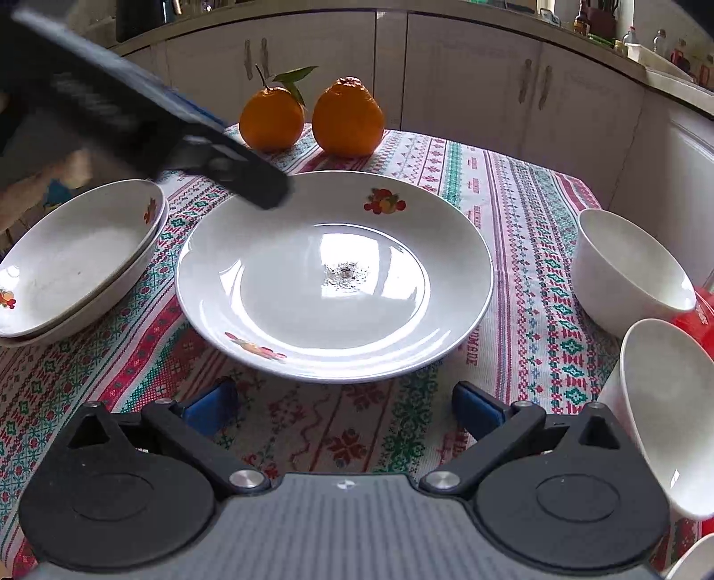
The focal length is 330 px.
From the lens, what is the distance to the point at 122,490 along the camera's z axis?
4.5cm

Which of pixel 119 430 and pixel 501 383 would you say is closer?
pixel 119 430

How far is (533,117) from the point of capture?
2.440 ft

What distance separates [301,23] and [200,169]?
991 mm

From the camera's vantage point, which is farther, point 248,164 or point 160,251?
point 160,251

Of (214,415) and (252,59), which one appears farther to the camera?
(252,59)

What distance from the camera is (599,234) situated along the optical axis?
0.650 feet

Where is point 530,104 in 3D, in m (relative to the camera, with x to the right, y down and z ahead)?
(0.534, -0.581, 0.720)

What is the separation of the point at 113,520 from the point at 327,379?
0.311ft

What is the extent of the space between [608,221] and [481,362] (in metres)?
0.17

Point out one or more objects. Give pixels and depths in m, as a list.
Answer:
- big plate (335, 277): 0.212 m

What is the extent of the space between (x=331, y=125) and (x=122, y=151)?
0.994ft

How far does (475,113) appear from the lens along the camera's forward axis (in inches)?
31.55

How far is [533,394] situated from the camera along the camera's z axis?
0.503 feet

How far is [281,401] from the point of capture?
0.497 ft

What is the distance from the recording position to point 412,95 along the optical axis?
81.5 cm

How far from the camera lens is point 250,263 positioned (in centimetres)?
21.1

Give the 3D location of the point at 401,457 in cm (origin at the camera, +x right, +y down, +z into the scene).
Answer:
(2.4, 6.6, 13.3)
